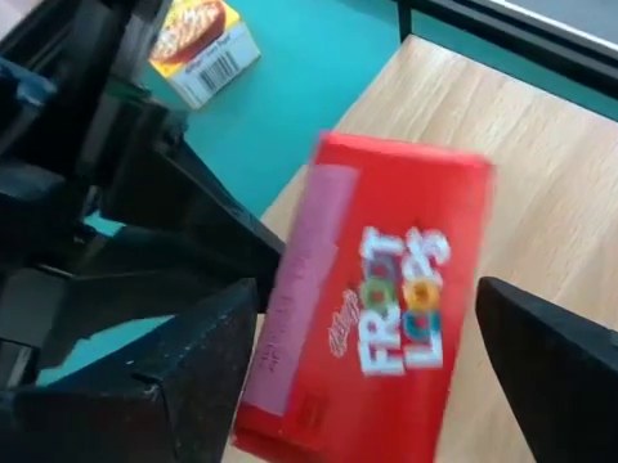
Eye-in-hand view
- How much distance separates the camera from pixel (298, 220)?
- Somewhere near 10.1 centimetres.
- distance from camera to pixel (303, 335)?
- Looks like 9.1 centimetres.
- Depth ordering question: pixel (509, 199) in front of pixel (379, 286) relative to the camera?
- No.
- Is pixel (540, 360) nearer the camera than pixel (193, 113) is?
- Yes.
- Range to pixel (578, 248)?
- Around 19.3 centimetres.
- I'd like to know the distance between pixel (193, 113) and pixel (303, 335).
- approx 28.5 centimetres
